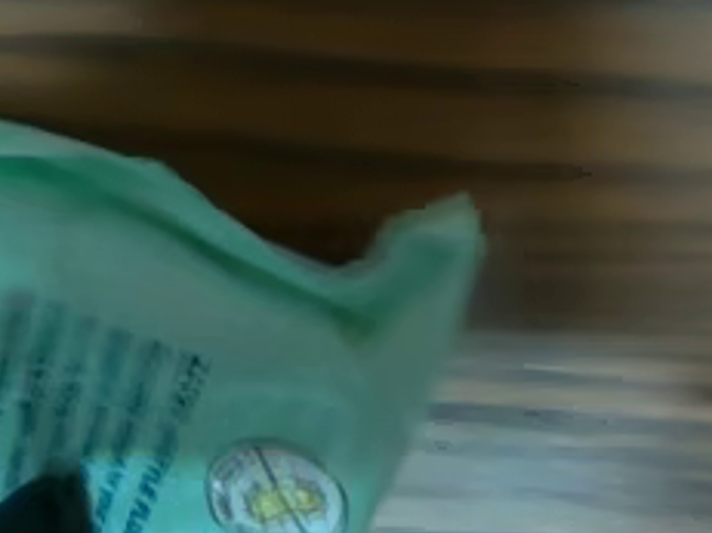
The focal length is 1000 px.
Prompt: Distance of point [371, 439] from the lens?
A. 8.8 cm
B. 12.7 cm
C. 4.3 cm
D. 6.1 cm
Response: A.

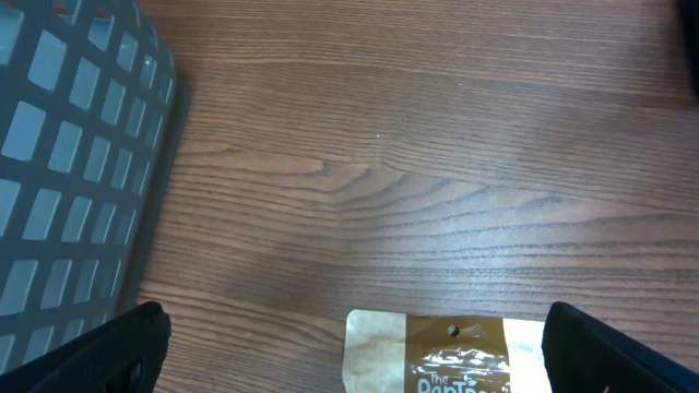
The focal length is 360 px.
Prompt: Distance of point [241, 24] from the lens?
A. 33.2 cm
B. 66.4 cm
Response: A.

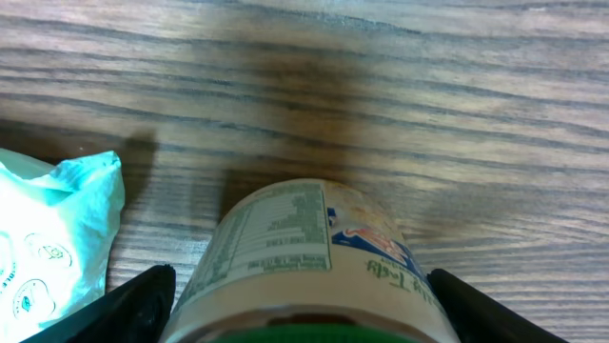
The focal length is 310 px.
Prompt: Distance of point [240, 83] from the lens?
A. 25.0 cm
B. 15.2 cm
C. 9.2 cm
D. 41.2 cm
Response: C.

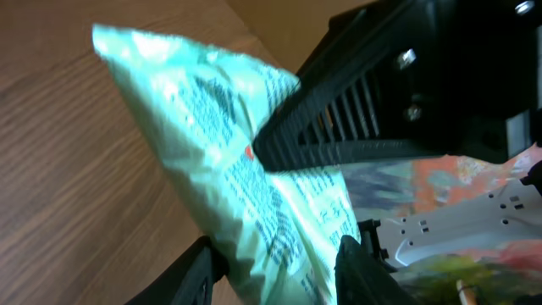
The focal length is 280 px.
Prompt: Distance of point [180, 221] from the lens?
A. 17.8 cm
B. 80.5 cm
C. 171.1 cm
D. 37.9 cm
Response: D.

